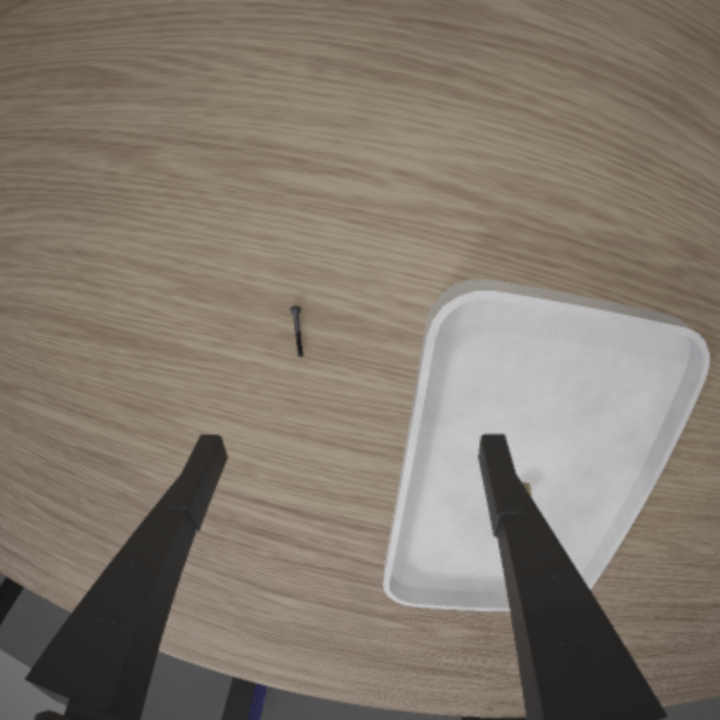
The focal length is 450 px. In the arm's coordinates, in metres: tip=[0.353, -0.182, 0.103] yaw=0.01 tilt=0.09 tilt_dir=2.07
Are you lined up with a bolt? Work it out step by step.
Bolt: at (296, 327)
Going straight down, the gripper lands at: (366, 364)
Gap right in the picture ≈ -0.032 m
Gap up in the picture ≈ 0.021 m
Picture right, in the arm's axes = (cos(yaw), sin(yaw)) = (cos(0.01), sin(0.01)) = (1.000, 0.010)
Picture up, in the arm's axes = (-sin(yaw), cos(yaw)) = (-0.010, 1.000)
Move = gap right · picture right + gap up · picture up = -0.032 · (1.000, 0.010) + 0.021 · (-0.010, 1.000) = (-0.032, 0.021) m
Goal = tip + move = (0.353, -0.182) + (-0.032, 0.021) = (0.321, -0.161) m
Length of the move = √((-0.032)² + 0.021²) = 0.038 m
Lined up (within 0.02 m)? 0.038 ≥ 0.02, so no
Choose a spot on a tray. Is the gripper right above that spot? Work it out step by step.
Tray: at (558, 423)
Going straight down, the gripper lands at: (366, 364)
Gap right in the picture ≈ 0.101 m
Gap up in the picture ≈ -0.034 m
Picture right, in the arm's axes = (cos(yaw), sin(yaw)) = (cos(0.01), sin(0.01)) = (1.000, 0.010)
Picture up, in the arm's axes = (-sin(yaw), cos(yaw)) = (-0.010, 1.000)
Move = gap right · picture right + gap up · picture up = 0.101 · (1.000, 0.010) + (-0.034) · (-0.010, 1.000) = (0.101, -0.033) m
Goal = tip + move = (0.353, -0.182) + (0.101, -0.033) = (0.454, -0.215) m
Length of the move = √(0.101² + (-0.033)²) = 0.106 m
Lined up (within 0.02 m)? 0.106 ≥ 0.02, so no
